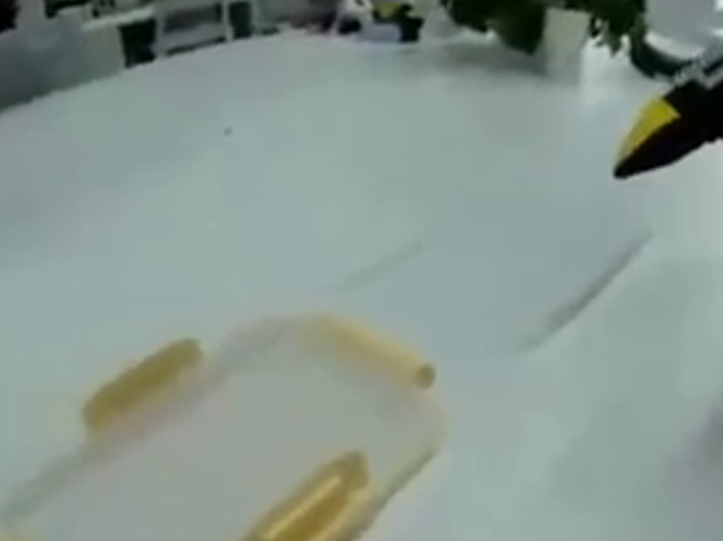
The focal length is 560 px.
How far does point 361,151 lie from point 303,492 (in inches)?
15.30

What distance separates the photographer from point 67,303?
0.315 meters

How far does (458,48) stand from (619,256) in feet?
2.535

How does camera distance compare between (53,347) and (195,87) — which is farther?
(195,87)

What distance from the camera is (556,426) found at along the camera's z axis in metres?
0.228

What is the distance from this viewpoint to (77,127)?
0.673 metres

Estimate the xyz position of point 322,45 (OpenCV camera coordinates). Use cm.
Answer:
(-6.8, -44.3, 103.2)

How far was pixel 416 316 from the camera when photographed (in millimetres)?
296

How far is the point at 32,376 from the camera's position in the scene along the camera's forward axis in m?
0.258

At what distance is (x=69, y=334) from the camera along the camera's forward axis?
0.288 meters

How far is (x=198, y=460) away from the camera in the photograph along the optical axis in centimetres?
21.4

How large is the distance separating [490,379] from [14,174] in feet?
1.837

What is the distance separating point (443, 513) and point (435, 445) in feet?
0.111

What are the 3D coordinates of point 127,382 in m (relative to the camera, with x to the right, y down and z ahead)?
(-0.094, 0.043, 0.207)

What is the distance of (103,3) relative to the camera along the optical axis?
3227 mm

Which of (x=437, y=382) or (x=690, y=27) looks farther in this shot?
(x=690, y=27)
